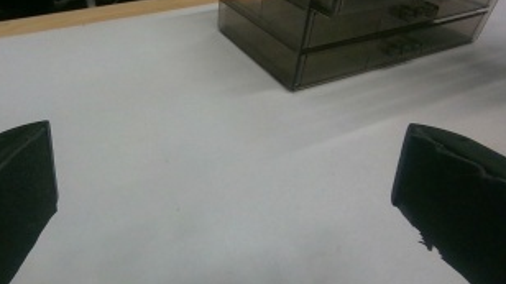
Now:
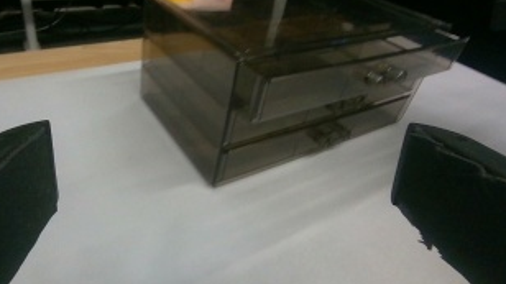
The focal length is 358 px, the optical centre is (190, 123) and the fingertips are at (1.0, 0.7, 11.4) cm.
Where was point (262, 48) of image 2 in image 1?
out of view
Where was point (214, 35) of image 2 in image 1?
out of view
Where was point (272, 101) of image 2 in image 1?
out of view
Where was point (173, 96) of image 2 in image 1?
[250, 17]
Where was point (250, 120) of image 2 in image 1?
[330, 14]
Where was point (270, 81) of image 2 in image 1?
out of view
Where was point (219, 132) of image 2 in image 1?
[298, 36]
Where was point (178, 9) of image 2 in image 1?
out of view
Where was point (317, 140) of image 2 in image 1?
[389, 52]
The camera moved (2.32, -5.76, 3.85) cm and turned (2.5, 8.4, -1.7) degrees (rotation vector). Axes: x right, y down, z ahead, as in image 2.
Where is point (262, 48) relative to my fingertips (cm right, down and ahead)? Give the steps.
In image 1: out of view, so can't triangulate
Depth by eye ≈ 22.1 cm
Right of the camera = (x - centre x) × depth / focal length = (262 - 190) × 22.1 / 358 = 4.4 cm
Down from the camera = (y - centre y) × depth / focal length = (48 - 123) × 22.1 / 358 = -4.6 cm
Offset = (right, down, depth) - fingertips = (4.4, -4.6, 22.1) - (1.0, 0.7, 11.4) = (3.4, -5.3, 10.7) cm
Between the fingers? no
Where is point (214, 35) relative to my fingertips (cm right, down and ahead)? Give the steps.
In image 1: out of view, so can't triangulate
Depth by eye ≈ 22.8 cm
Right of the camera = (x - centre x) × depth / focal length = (214 - 190) × 22.8 / 358 = 1.5 cm
Down from the camera = (y - centre y) × depth / focal length = (35 - 123) × 22.8 / 358 = -5.6 cm
Offset = (right, down, depth) - fingertips = (1.5, -5.6, 22.8) - (1.0, 0.7, 11.4) = (0.5, -6.3, 11.4) cm
Between the fingers? no
